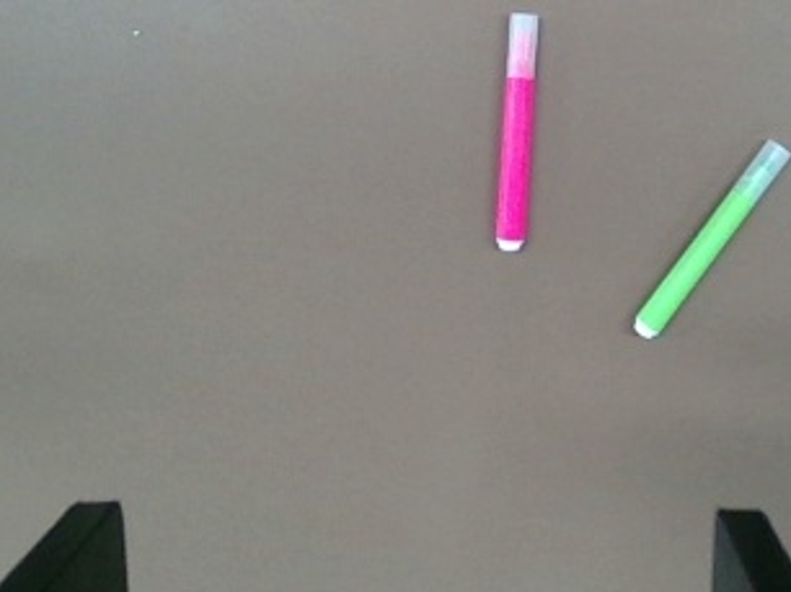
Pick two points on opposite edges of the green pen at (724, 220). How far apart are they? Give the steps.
Physical span ≈ 13.3 cm
Opposite edges: (640, 335), (780, 146)
Span in pixels = √((780 - 640)² + (335 - 146)²) = 235 px
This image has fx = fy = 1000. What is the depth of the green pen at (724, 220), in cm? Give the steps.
Distance from the camera = focal length × physical span / span in pixels = 1000 × 13.3 / 235 = 56.6 cm
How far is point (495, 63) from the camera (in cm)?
56.5
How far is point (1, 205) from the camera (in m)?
0.579
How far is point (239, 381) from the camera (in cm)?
58.9
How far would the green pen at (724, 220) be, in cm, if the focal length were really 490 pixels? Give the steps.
Distance from the camera = focal length × physical span / span in pixels = 490 × 13.3 / 235 = 27.7 cm
